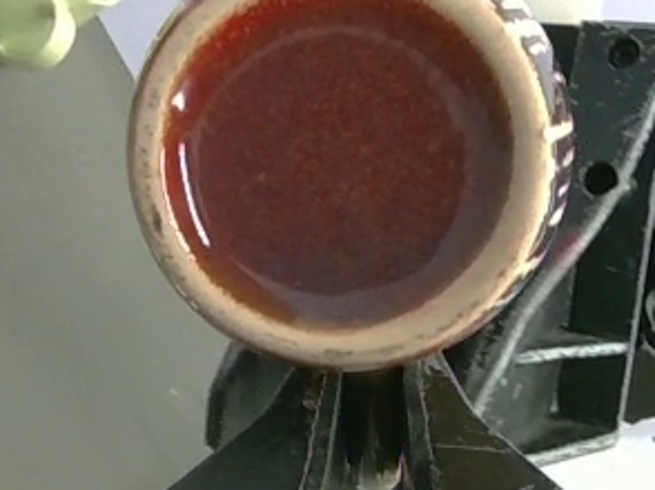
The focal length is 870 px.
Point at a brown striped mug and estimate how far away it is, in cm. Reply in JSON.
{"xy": [353, 148], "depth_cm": 9.4}
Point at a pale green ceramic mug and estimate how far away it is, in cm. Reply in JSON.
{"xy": [16, 10], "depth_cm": 51.5}
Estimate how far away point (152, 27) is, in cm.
75.4
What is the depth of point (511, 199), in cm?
9.2
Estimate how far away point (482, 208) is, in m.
0.093
